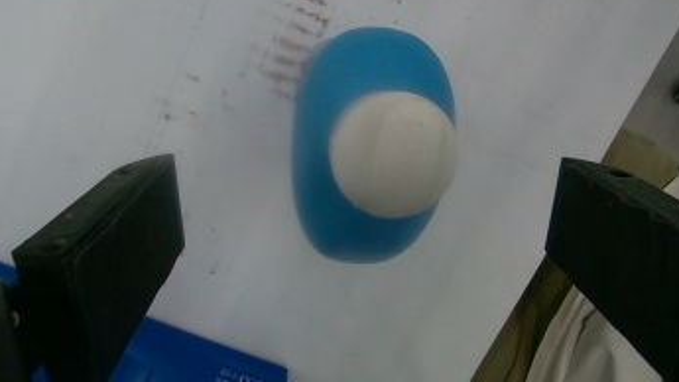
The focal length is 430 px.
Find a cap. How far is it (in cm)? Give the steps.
Pixel: (392, 152)
Opposite edges: (329, 154), (457, 154)
Size in the image = 457 - 329 = 128 px
Real size ≈ 3.1 cm
Distance = focal length * real size / size in the image = 430 * 3.1 / 128 = 10.4 cm
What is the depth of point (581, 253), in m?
0.086
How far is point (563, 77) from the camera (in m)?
0.304
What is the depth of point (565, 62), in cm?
30.2
